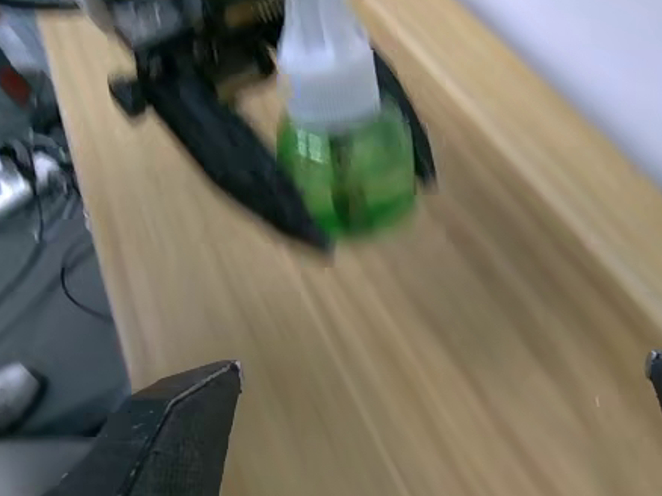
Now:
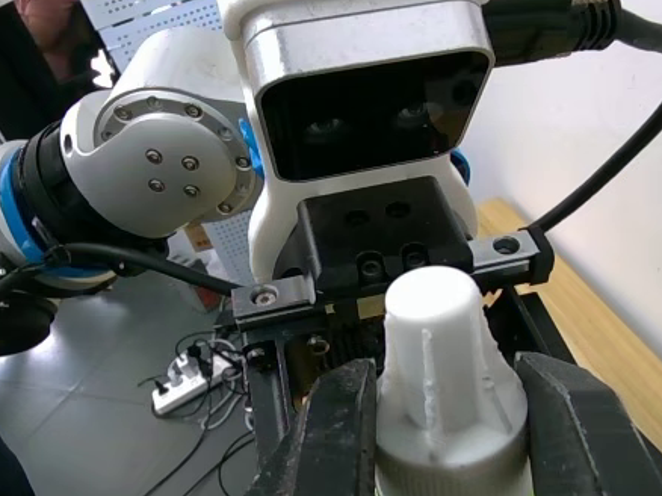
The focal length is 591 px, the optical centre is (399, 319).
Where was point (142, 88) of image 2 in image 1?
out of view
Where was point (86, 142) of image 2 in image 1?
out of view
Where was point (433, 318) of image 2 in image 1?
moved
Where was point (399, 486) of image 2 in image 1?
on the gripper
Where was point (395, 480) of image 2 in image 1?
on the gripper
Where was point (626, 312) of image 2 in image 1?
[480, 12]
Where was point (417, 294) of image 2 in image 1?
moved
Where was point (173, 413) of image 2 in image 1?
out of view
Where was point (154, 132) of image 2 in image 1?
out of view
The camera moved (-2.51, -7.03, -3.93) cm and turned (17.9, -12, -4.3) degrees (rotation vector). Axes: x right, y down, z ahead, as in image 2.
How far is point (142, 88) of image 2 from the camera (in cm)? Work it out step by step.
In image 1: out of view, so can't triangulate
Depth ~ 18.8 cm
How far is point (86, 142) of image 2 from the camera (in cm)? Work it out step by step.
In image 1: out of view, so can't triangulate
Depth ~ 19.8 cm
